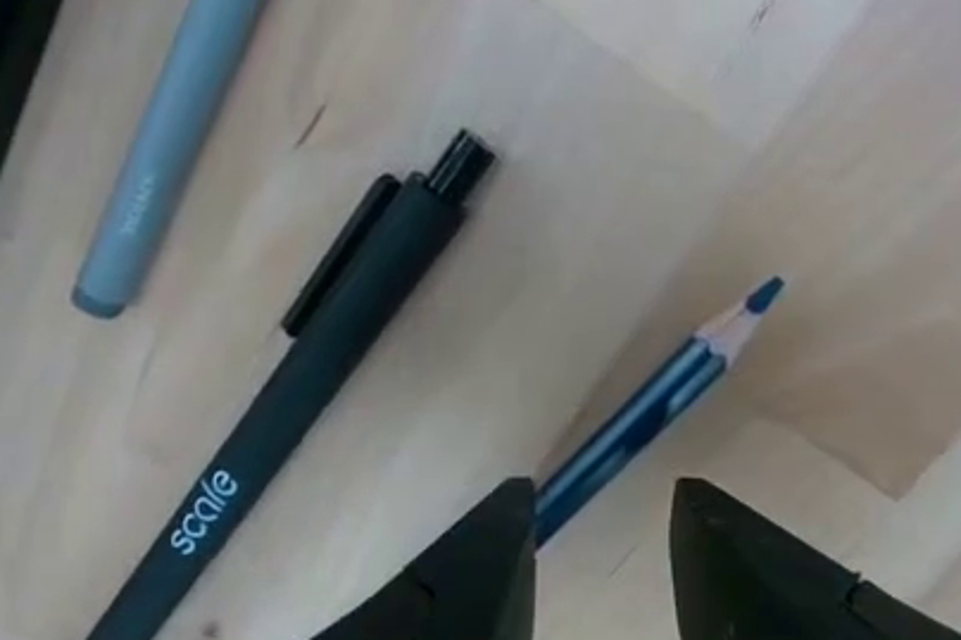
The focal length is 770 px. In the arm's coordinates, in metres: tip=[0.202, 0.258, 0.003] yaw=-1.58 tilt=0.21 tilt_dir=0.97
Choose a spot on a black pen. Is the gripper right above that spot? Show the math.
Black pen: at (405, 220)
Going straight down, the gripper lands at: (614, 493)
Error right in the image ~ -0.029 m
Error up in the image ~ 0.042 m
Image right, in the arm's axes = (cos(yaw), sin(yaw)) = (cos(-1.58), sin(-1.58)) = (-0.009, -1.000)
Image up, in the arm's axes = (-sin(yaw), cos(yaw)) = (1.000, -0.009)
Move = error right * image right + error up * image up = -0.029 * (-0.009, -1.000) + 0.042 * (1.000, -0.009) = (0.042, 0.029) m
Goal = tip + move = (0.202, 0.258) + (0.042, 0.029) = (0.244, 0.287) m
Distance to move = sqrt(0.042**2 + 0.029**2) = 0.051 m
Lined up (within 0.02 m)? 0.051 >= 0.02, so no
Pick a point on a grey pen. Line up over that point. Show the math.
Grey pen: at (201, 89)
Going straight down, the gripper lands at: (614, 493)
Error right in the image ~ -0.060 m
Error up in the image ~ 0.060 m
Image right, in the arm's axes = (cos(yaw), sin(yaw)) = (cos(-1.58), sin(-1.58)) = (-0.009, -1.000)
Image up, in the arm's axes = (-sin(yaw), cos(yaw)) = (1.000, -0.009)
Move = error right * image right + error up * image up = -0.060 * (-0.009, -1.000) + 0.060 * (1.000, -0.009) = (0.061, 0.059) m
Goal = tip + move = (0.202, 0.258) + (0.061, 0.059) = (0.263, 0.317) m
Distance to move = sqrt(0.061**2 + 0.059**2) = 0.085 m
Already lined up (within 0.02 m)? 0.085 >= 0.02, so no
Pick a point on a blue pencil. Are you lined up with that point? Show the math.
Blue pencil: at (707, 353)
Going straight down, the gripper lands at: (614, 493)
Error right in the image ~ 0.013 m
Error up in the image ~ 0.023 m
Image right, in the arm's axes = (cos(yaw), sin(yaw)) = (cos(-1.58), sin(-1.58)) = (-0.009, -1.000)
Image up, in the arm's axes = (-sin(yaw), cos(yaw)) = (1.000, -0.009)
Move = error right * image right + error up * image up = 0.013 * (-0.009, -1.000) + 0.023 * (1.000, -0.009) = (0.023, -0.013) m
Goal = tip + move = (0.202, 0.258) + (0.023, -0.013) = (0.225, 0.245) m
Distance to move = sqrt(0.023**2 + (-0.013)**2) = 0.026 m
Lined up (within 0.02 m)? 0.026 >= 0.02, so no
